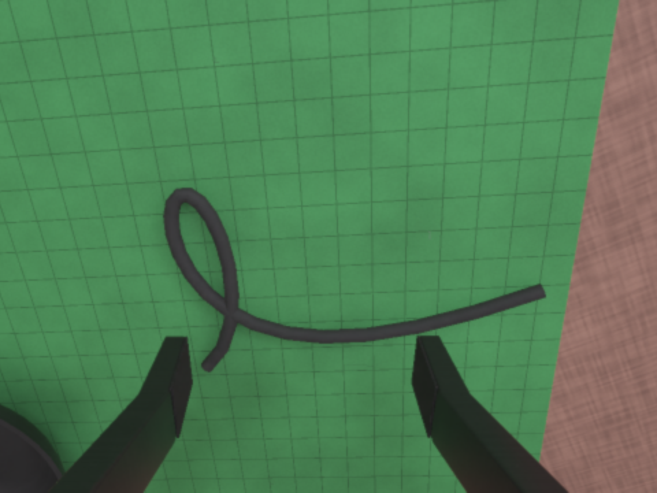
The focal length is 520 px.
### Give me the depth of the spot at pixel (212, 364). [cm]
It's 23.4 cm away.

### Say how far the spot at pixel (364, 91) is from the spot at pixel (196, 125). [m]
My estimate is 0.063 m.

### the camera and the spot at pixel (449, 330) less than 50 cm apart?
yes

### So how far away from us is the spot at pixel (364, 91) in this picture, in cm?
18.9 cm.

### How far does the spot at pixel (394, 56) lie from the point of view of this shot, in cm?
The camera is 18.5 cm from the spot at pixel (394, 56).

